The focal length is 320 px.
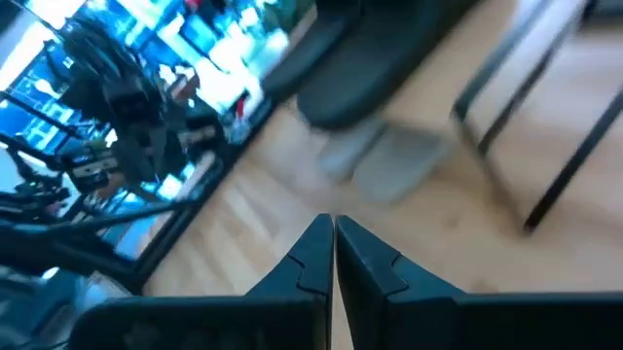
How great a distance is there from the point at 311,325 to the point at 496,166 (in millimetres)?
360

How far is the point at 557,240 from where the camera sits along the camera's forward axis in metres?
0.27

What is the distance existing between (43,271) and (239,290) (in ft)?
1.39

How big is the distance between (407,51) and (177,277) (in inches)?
22.59

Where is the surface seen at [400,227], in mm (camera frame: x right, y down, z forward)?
(105, 61, 368)

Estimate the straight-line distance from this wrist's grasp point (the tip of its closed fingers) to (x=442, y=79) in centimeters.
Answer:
19.4

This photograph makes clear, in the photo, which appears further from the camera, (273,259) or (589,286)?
(273,259)

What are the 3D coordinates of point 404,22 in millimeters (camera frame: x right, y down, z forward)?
(83, -133, 275)

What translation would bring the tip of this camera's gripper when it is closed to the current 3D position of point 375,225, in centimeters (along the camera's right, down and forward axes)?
(7.0, 4.4, 28.3)

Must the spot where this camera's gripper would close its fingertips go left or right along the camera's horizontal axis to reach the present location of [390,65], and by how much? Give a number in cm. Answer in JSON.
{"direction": "right", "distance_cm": 5.6}

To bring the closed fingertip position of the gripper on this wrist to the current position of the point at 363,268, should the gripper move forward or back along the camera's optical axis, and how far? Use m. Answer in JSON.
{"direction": "back", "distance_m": 0.037}

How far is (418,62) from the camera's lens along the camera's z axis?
0.883ft

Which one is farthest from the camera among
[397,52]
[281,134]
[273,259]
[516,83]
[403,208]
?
[281,134]

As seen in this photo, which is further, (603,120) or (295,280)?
(603,120)

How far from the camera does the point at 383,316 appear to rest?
0.06m

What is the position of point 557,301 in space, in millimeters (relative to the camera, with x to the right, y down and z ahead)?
(28, 14, 35)

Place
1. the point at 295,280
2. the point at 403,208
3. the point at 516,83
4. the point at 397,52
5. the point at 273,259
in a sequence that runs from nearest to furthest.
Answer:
the point at 295,280, the point at 516,83, the point at 397,52, the point at 403,208, the point at 273,259

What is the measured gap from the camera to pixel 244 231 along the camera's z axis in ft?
1.81

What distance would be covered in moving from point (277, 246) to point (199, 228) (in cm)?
25.2

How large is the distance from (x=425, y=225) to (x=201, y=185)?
53.1 cm

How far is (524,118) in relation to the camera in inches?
13.49

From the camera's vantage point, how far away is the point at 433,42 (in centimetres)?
26.7

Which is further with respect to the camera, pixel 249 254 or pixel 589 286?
pixel 249 254

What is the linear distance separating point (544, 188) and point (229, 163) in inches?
22.97

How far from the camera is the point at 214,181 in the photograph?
70.9cm

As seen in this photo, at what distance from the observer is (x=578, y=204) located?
0.27 m

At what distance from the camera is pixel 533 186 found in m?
0.30
